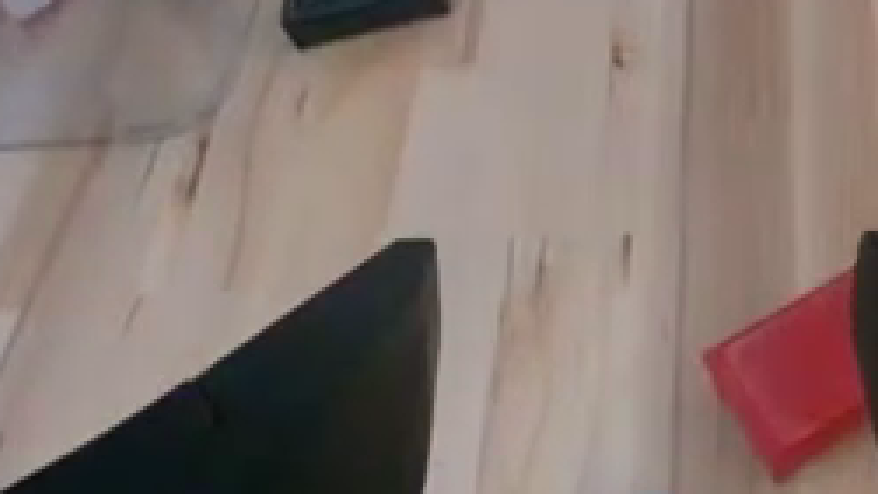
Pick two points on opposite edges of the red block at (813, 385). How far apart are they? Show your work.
Real size ≈ 3.4 cm
Edges: (773, 316), (841, 434)
Size in pixels = √((841 - 773)² + (434 - 316)²) = 136 px
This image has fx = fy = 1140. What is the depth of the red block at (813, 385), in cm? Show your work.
Depth = focal length · real size / size in pixels = 1140 · 3.4 / 136 = 28.5 cm
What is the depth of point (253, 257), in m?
0.380
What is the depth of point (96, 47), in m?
0.467
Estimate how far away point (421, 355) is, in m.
0.092
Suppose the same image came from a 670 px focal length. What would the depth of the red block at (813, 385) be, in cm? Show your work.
Depth = focal length · real size / size in pixels = 670 · 3.4 / 136 = 16.8 cm
